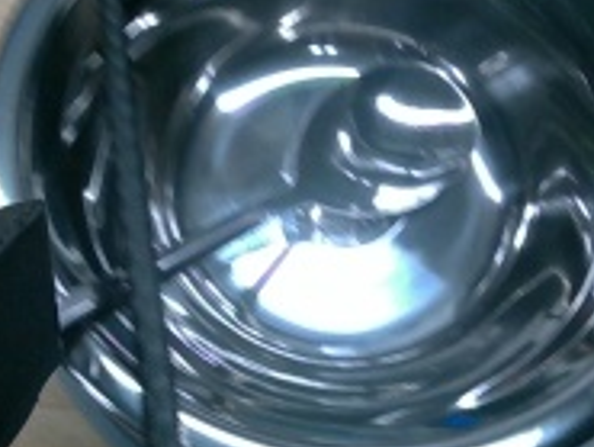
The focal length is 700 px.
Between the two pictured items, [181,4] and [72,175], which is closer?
[72,175]

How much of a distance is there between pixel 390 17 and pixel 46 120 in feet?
0.28

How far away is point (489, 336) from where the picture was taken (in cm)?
14.4

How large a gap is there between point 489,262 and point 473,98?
0.04m

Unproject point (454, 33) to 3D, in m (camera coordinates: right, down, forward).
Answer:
(0.038, -0.046, 0.167)

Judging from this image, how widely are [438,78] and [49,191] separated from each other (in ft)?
0.31

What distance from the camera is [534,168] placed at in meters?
0.16

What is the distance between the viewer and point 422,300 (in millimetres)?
159

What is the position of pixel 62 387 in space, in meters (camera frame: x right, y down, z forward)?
(-0.052, 0.036, 0.156)

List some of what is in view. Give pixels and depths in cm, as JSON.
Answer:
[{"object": "thin rod", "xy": [130, 207], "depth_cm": 14.3}, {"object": "steel bowl", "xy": [358, 159], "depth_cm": 15.8}]

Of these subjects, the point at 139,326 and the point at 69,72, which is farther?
the point at 69,72

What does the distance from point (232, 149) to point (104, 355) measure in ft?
0.26

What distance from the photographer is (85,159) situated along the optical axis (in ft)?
0.46

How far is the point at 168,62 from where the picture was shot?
0.520 ft

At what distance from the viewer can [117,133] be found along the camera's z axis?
14.7cm

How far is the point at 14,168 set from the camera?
121mm

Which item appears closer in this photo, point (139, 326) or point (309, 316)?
point (139, 326)

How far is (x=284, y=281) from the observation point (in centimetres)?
16.0
